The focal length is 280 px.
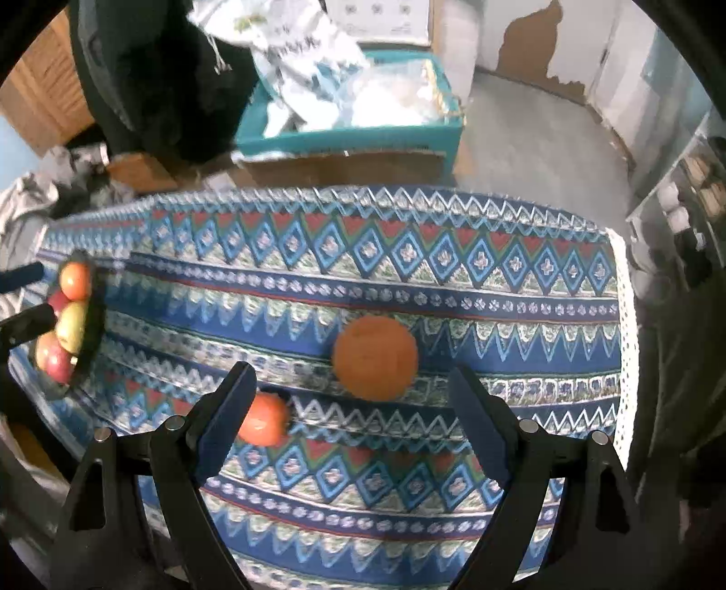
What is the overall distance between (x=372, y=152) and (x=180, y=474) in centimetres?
43.2

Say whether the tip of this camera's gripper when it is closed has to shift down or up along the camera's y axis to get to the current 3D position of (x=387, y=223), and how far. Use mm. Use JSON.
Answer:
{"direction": "up", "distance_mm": 103}

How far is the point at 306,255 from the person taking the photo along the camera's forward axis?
267 mm

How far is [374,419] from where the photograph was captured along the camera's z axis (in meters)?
0.22

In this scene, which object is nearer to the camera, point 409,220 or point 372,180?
point 409,220

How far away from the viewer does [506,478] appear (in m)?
0.06

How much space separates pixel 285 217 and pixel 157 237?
0.17m

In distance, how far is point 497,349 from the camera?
225 millimetres

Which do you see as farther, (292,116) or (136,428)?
(292,116)

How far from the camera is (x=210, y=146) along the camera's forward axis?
0.69 metres

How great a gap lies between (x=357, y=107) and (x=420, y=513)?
20.50 inches

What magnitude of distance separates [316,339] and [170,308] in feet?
0.56

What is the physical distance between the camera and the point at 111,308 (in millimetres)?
251

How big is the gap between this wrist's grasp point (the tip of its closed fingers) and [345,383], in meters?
0.08

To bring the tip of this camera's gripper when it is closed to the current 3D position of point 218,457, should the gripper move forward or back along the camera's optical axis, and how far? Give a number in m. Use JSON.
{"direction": "back", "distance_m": 0.058}

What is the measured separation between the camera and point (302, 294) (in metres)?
0.26

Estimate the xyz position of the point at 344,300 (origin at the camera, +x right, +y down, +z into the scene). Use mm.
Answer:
(-6, 7, 257)

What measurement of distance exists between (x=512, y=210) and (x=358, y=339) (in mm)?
203

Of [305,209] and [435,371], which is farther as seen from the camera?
[305,209]

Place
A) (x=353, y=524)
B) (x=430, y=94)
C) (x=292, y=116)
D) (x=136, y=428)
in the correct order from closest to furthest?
(x=353, y=524)
(x=136, y=428)
(x=430, y=94)
(x=292, y=116)

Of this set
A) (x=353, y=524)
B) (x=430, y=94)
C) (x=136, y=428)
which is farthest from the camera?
(x=430, y=94)

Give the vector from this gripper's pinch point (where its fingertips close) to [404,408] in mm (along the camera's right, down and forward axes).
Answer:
(44, 61, 92)

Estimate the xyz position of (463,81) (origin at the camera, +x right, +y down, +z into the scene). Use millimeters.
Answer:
(397, -748, 716)

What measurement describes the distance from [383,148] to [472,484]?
436 mm

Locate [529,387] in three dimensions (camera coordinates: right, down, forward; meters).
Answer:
(0.162, 0.085, 0.207)

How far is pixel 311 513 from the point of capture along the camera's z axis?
185 mm

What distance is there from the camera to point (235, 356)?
0.25 meters
